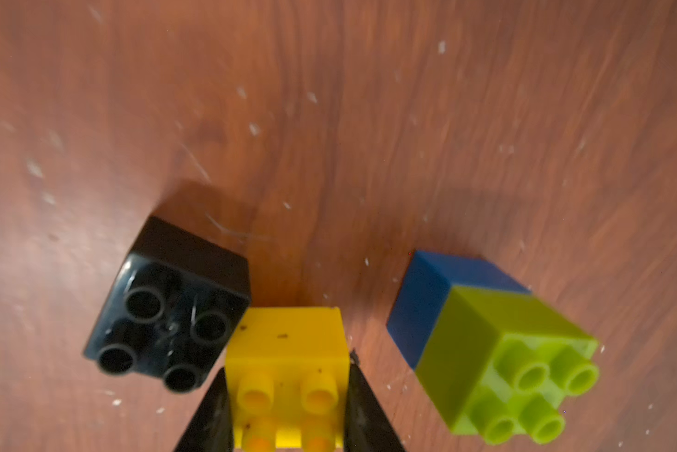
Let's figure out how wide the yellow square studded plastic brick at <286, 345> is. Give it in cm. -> I'd estimate 3.1 centimeters.
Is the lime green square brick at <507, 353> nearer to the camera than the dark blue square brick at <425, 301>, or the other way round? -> I'd say the lime green square brick.
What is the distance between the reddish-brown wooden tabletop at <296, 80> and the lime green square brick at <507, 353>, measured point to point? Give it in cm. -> 8.2 centimeters
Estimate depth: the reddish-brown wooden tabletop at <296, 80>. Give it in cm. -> Approximately 8.1 centimeters.
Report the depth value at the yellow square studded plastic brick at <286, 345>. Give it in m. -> Depth: 0.081 meters.
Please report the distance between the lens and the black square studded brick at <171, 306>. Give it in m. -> Looks like 0.074 meters.
